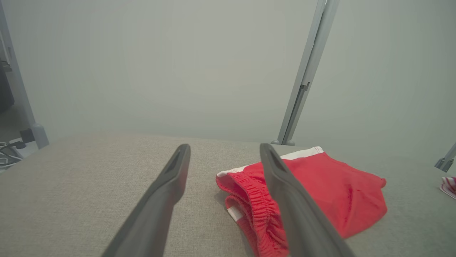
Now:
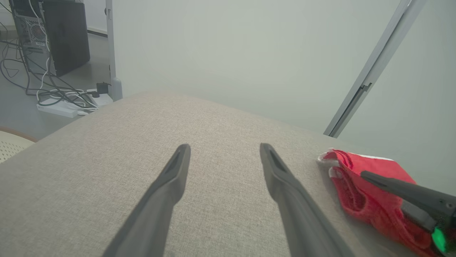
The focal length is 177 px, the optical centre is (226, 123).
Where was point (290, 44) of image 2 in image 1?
[225, 57]
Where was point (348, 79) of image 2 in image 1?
[288, 82]
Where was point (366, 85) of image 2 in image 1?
[305, 85]
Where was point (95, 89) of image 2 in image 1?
[20, 138]
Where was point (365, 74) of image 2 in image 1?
[302, 74]
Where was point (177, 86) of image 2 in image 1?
[112, 119]
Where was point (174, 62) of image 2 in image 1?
[102, 94]
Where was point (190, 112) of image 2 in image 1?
[110, 160]
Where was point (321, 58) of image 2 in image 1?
[258, 66]
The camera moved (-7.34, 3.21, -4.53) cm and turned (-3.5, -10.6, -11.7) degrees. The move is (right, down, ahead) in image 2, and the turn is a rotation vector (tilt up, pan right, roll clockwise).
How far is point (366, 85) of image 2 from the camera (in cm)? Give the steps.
Same point in image 1: (305, 85)
Lens distortion: small
With the camera's turn undone = (305, 85) rotated by (3.5, 10.6, 11.7) degrees = (358, 91)
Parallax in x = 358 − 366 = -8 px, too small to triangulate
Estimated depth ≈ 64.9 cm
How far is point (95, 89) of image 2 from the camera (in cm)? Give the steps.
Same point in image 1: (20, 138)
Lens distortion: too large to triangulate
Estimated depth ≈ 118.7 cm
